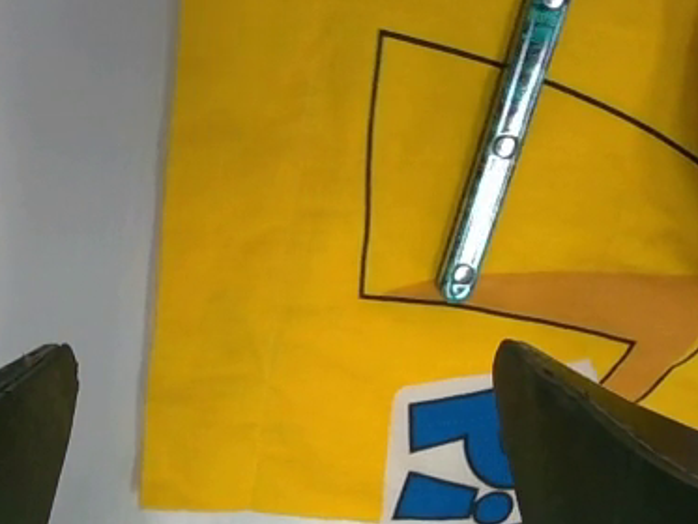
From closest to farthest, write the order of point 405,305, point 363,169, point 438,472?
1. point 363,169
2. point 405,305
3. point 438,472

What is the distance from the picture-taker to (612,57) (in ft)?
0.788

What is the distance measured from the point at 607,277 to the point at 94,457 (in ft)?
0.661

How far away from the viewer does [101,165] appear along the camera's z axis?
8.99 inches

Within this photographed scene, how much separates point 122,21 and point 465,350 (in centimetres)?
16.4

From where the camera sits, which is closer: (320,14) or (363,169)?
(320,14)

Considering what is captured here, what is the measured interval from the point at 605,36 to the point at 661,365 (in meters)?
0.127

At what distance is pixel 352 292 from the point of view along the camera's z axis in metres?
0.259

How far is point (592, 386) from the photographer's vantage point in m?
0.121

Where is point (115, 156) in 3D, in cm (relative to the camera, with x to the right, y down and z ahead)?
(-7.5, -3.4, 22.8)

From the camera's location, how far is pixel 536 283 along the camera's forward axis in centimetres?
26.8

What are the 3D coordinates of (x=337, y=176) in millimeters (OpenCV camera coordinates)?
(-4, -28, 241)

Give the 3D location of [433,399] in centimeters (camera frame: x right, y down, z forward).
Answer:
(3.1, 5.2, 28.2)

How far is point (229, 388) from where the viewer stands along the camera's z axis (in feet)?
0.875

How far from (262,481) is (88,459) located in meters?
0.068

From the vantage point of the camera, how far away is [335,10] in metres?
0.221

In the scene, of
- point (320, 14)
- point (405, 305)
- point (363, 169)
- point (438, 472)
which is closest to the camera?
point (320, 14)

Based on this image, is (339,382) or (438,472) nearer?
(339,382)

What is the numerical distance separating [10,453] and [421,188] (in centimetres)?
16.7

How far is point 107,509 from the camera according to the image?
0.282 metres

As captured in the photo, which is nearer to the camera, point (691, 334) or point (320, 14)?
point (320, 14)

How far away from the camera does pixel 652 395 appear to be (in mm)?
295

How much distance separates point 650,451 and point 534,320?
182 mm
